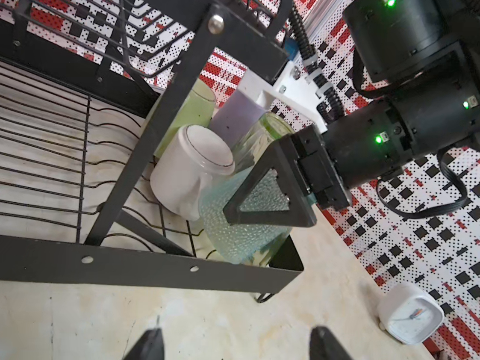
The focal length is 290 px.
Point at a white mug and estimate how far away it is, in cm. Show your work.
Pixel: (197, 158)
Endpoints: (164, 206), (217, 135)
Size in pixels = √((217 - 164)² + (206 - 135)²) = 89 px
Actual size ≈ 10.8 cm
Distance from the camera = focal length · actual size / size in pixels = 290 · 10.8 / 89 = 35.2 cm
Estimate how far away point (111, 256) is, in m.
0.233
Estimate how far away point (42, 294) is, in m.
0.238
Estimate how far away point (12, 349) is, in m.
0.205
